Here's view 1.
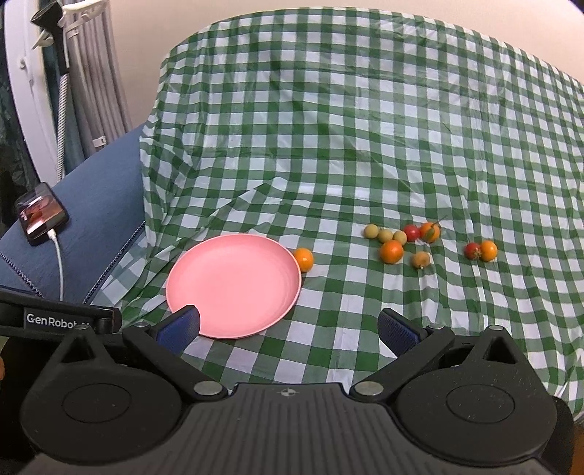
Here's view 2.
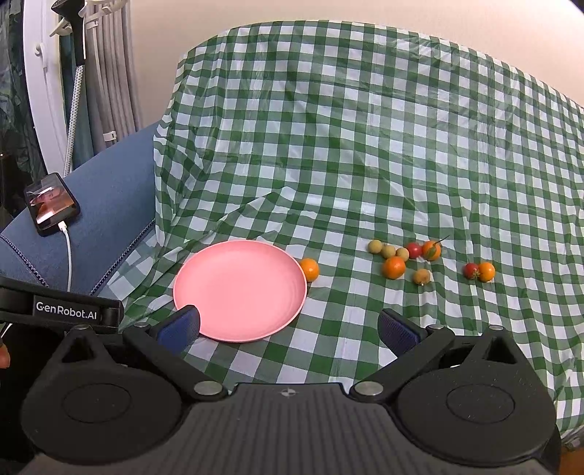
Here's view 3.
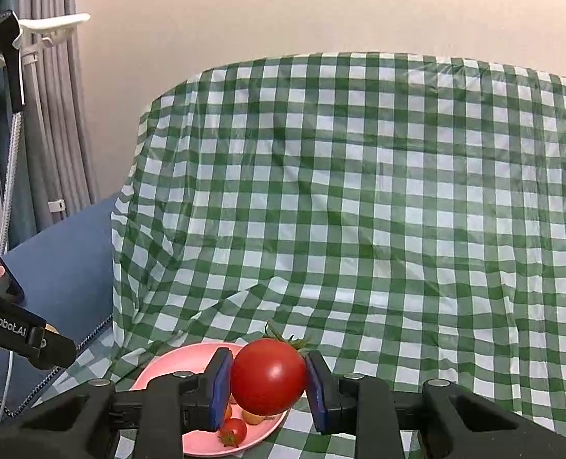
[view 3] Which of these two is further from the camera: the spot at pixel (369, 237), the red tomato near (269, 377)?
the spot at pixel (369, 237)
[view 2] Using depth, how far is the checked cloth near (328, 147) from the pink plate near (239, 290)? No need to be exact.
40 centimeters
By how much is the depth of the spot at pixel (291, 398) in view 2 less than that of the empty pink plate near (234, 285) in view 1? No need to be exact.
35 centimeters
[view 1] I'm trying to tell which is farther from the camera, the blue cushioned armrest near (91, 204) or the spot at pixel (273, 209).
the spot at pixel (273, 209)
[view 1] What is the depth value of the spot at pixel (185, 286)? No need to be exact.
39 centimeters
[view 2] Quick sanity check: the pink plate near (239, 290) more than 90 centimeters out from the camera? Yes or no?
no
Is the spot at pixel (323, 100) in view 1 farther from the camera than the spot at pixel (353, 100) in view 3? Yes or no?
no
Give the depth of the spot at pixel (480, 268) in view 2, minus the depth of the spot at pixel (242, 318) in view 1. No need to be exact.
8 centimeters
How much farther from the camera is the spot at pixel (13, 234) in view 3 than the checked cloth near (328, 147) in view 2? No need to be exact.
28 centimeters
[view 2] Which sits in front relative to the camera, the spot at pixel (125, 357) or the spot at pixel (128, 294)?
the spot at pixel (125, 357)
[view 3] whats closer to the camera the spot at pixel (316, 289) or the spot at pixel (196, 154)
the spot at pixel (316, 289)
